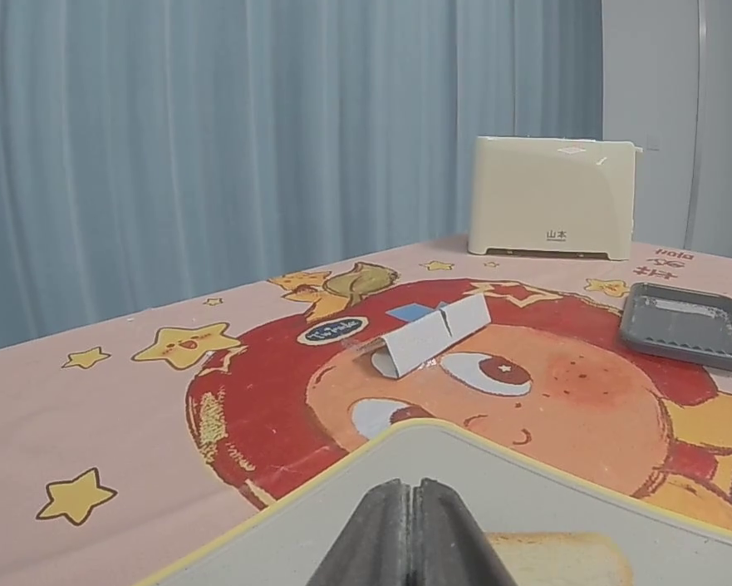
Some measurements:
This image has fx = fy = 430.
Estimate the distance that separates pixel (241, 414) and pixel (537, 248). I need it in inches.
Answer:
17.5 in
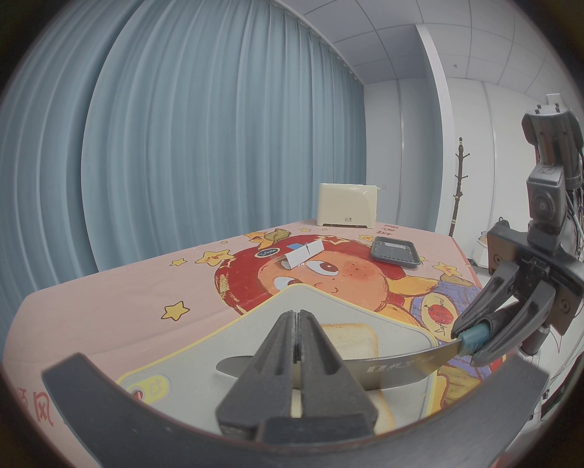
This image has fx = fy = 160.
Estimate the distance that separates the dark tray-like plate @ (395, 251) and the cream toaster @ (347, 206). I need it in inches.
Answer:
10.5 in
